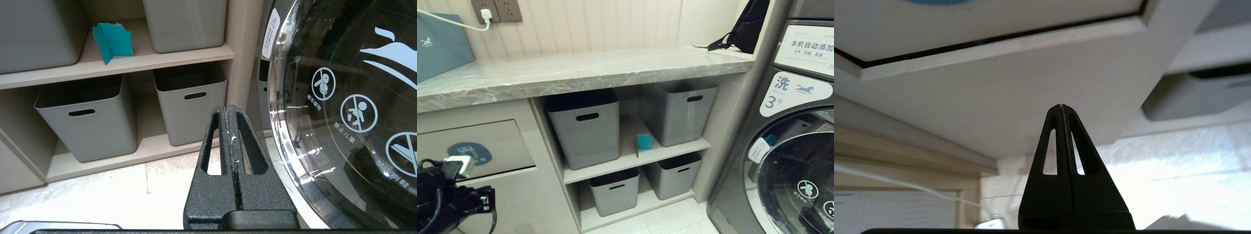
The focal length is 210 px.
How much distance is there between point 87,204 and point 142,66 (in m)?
0.54

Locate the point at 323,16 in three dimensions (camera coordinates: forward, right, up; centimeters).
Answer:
(31.8, 17.5, 15.5)

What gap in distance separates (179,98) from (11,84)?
0.45 metres

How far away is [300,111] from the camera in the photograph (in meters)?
0.41

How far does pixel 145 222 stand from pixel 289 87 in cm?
62.9

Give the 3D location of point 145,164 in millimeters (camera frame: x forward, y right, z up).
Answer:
(875, -260, -192)

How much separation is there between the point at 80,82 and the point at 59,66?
0.893 feet

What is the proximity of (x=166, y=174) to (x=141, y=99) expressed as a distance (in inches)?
17.38

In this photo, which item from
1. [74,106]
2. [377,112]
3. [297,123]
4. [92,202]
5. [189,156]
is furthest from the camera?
[189,156]

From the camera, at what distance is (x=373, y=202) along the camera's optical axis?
29.1 cm

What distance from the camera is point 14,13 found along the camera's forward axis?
0.48m

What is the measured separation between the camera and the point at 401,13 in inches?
8.88

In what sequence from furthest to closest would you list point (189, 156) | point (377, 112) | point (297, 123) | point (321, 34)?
point (189, 156)
point (297, 123)
point (321, 34)
point (377, 112)

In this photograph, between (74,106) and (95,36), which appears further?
(74,106)

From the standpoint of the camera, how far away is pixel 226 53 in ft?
2.17

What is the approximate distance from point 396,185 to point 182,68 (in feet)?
2.99

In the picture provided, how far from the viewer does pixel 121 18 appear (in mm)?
892

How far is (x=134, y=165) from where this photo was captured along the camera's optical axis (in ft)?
2.85

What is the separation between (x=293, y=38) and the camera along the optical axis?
0.37m

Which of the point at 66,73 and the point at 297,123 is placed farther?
the point at 66,73

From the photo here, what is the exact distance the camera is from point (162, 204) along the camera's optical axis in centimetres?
75.2

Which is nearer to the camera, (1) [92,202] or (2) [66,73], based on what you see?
(2) [66,73]

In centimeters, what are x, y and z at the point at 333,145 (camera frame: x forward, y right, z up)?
(34.0, 20.3, -4.5)
